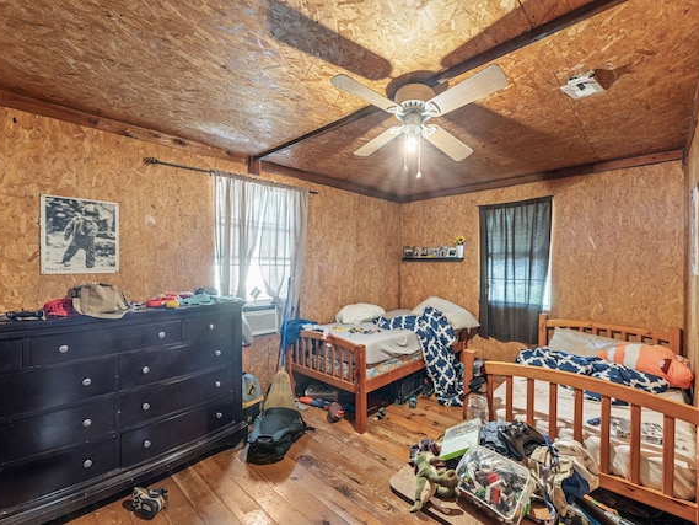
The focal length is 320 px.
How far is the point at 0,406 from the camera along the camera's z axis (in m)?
1.61

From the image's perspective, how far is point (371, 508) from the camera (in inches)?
71.6

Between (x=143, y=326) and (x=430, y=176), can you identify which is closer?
(x=143, y=326)

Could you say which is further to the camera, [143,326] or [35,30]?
[143,326]

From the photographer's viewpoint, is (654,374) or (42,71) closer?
(42,71)

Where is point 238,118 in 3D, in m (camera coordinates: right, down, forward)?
(-0.77, -1.01, 2.29)

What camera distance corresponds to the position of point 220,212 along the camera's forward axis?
294 centimetres

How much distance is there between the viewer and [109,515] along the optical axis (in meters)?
1.83

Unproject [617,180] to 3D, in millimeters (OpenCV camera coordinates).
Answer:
(2578, -793, 3042)

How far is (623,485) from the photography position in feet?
5.18

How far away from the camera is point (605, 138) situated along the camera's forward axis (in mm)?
2530

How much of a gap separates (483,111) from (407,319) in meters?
2.14

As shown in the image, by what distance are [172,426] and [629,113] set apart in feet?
12.1

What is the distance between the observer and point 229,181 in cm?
297

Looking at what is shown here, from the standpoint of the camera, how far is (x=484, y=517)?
120 centimetres

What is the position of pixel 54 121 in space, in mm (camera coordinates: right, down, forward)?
(-1938, -931, 2177)

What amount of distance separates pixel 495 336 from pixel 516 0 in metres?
3.36

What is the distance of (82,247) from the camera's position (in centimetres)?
229

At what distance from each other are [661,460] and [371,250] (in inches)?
129

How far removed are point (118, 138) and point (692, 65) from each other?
11.5 feet

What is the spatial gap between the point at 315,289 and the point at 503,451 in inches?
102

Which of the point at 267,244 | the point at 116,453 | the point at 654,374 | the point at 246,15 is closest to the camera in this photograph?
the point at 246,15

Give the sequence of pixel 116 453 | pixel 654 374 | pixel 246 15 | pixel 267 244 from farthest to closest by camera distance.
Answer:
1. pixel 267 244
2. pixel 654 374
3. pixel 116 453
4. pixel 246 15
